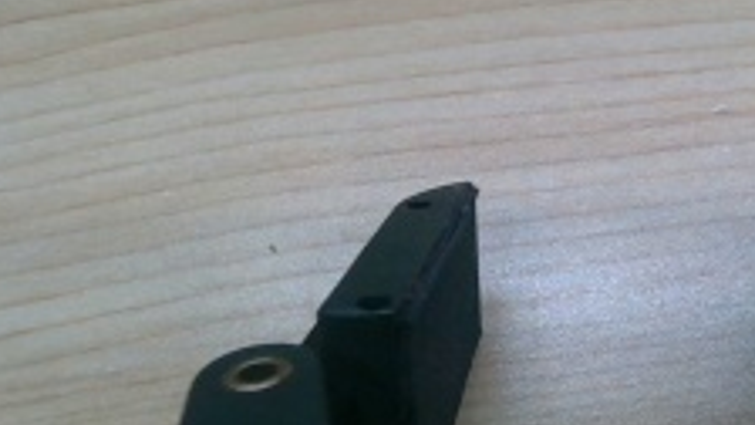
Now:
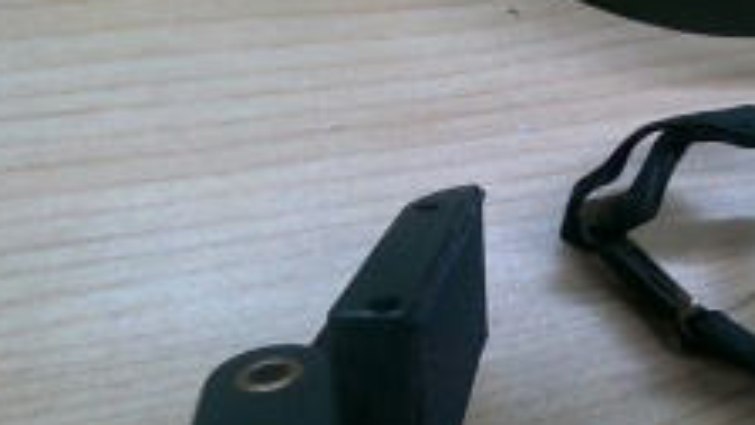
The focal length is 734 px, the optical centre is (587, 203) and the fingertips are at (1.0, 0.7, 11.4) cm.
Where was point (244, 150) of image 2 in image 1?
[634, 133]
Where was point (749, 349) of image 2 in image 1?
out of view
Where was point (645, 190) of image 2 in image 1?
out of view
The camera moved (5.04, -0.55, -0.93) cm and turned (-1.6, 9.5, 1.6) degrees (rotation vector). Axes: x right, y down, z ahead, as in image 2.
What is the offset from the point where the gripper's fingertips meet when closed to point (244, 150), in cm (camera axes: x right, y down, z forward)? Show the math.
Match in image 1: (634, 133)
Lens distortion: small
With the camera's turn undone = (634, 133) rotated by (1.6, -9.5, -1.6) degrees = (510, 112)
Shift in x = 510 - 244 = 266 px
Pixels from centre = 510 - 587 = -77 px
Depth = (focal length * move right - pixels from centre * move ahead) / shift = (734 * 5.04 - (-77) * (-0.93)) / 266 = (3699.36 - 71.61) / 266 = 3627.75 / 266 = 13.6 cm
Right of the camera = (x - centre x) * depth / focal length = (244 - 587) * 13.6 / 734 = -6.4 cm
Down from the camera = (y - centre y) * depth / focal length = (150 - 203) * 13.6 / 734 = -1.0 cm
Offset = (right, down, depth) - fingertips = (-6.4, -1.0, 13.6) - (1.0, 0.7, 11.4) = (-7.4, -1.7, 2.2) cm
Is that point where the fingertips would close? no
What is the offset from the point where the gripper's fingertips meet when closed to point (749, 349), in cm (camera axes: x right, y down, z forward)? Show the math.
Match in image 1: out of view, so can't triangulate
Depth: about 11.9 cm
Right of the camera = (x - centre x) * depth / focal length = (749 - 587) * 11.9 / 734 = 2.6 cm
Down from the camera = (y - centre y) * depth / focal length = (349 - 203) * 11.9 / 734 = 2.4 cm
Offset = (right, down, depth) - fingertips = (2.6, 2.4, 11.9) - (1.0, 0.7, 11.4) = (1.6, 1.7, 0.5) cm
Is that point where the fingertips would close? maybe
